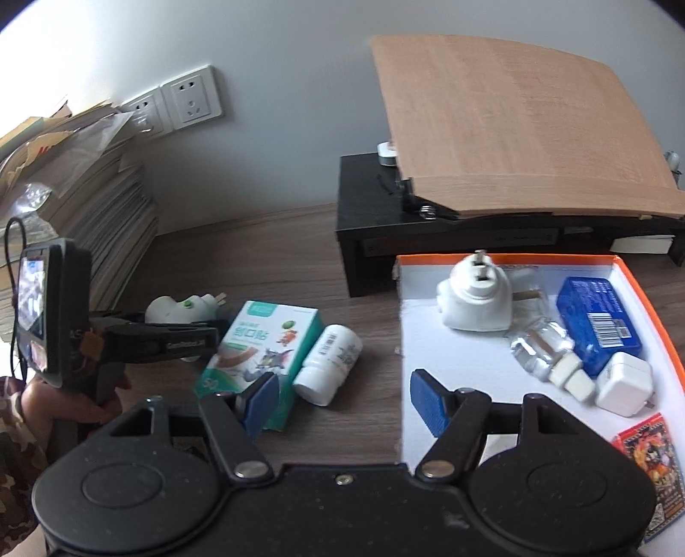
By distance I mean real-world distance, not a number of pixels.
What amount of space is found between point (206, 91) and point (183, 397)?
0.387 m

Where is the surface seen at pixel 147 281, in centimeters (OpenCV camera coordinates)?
(-27.8, -2.7, 38.7)

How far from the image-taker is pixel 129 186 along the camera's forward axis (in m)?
0.386

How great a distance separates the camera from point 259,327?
0.824 feet

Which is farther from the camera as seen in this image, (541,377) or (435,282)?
(435,282)

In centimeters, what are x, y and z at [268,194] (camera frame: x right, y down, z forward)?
(-11.7, -16.1, 45.7)

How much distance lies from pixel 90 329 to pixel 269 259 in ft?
0.801

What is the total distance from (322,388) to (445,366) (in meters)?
0.095

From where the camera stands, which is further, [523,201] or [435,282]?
[435,282]

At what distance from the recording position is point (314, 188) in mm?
449

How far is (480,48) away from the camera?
0.907 feet

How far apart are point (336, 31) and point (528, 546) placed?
461 millimetres

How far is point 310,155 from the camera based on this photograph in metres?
0.415

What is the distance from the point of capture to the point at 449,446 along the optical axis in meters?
0.064

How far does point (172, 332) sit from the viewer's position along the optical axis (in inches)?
7.54

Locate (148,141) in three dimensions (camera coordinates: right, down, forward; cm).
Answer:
(-30.6, -24.8, 38.4)

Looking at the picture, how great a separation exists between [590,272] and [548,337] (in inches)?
3.76

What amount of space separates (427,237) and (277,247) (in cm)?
19.6

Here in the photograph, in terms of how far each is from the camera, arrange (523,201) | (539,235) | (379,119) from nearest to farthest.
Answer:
(523,201) < (539,235) < (379,119)

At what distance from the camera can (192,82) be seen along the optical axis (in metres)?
0.326

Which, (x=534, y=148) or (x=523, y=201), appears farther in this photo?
(x=534, y=148)

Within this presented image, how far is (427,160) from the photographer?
255 mm

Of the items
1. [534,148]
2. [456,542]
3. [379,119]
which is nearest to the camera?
[456,542]
